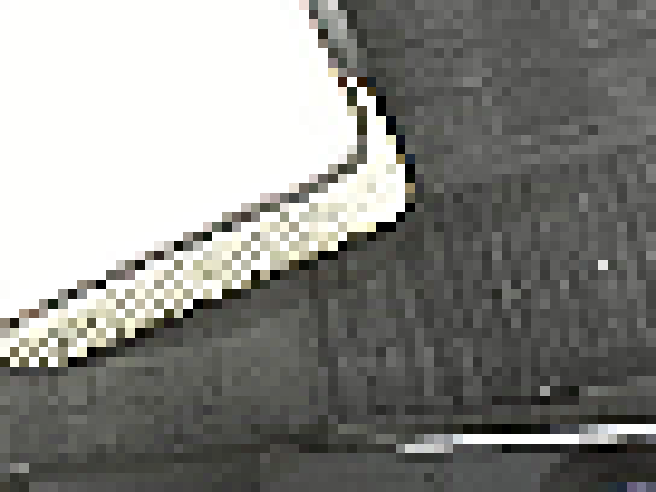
Input: From where the camera stands, is the point at column 477, row 43 or the point at column 313, row 24 closer?
Output: Looks like the point at column 313, row 24.
Input: how far away is the point at column 477, row 43 from the basket at column 120, row 101
A rough figure will do.
Output: Around 31 cm, point to point.
Input: Distance from the point at column 313, row 24 to the point at column 4, row 62? A rough figure will do.
Output: I get 26 cm.
Input: From this vantage point, how far off is the basket at column 120, row 101? A rough figure will do.
Output: Maybe 62 cm.
Input: what is distance of the point at column 110, row 313 to the camera
A rough figure will do.
Output: It's 68 cm away.
Input: How much distance separates the camera from the point at column 4, row 62? A rough figure will do.
Output: Around 65 cm.
